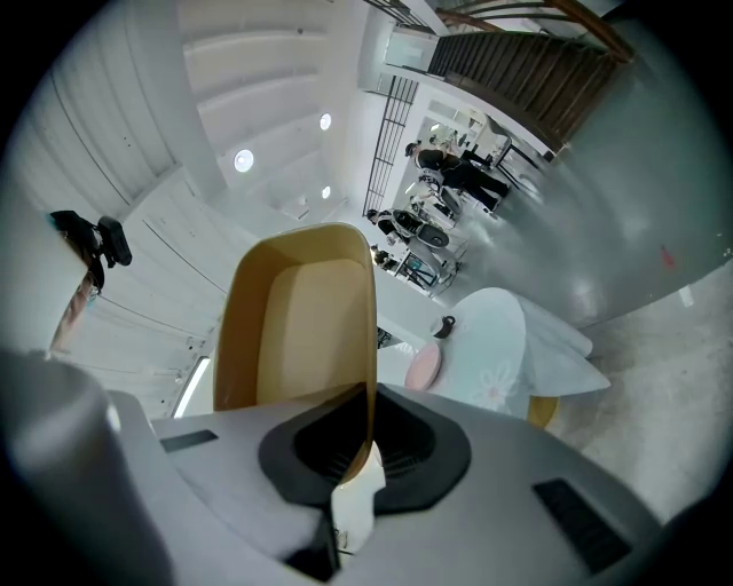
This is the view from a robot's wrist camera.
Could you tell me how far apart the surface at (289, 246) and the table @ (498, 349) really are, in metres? approx. 0.527m
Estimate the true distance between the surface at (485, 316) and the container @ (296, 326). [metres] approx. 0.611m
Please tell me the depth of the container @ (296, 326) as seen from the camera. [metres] approx. 0.147m
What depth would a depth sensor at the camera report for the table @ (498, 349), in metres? approx. 0.392m
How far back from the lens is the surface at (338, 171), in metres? approx. 5.958m
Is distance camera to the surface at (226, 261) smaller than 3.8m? yes
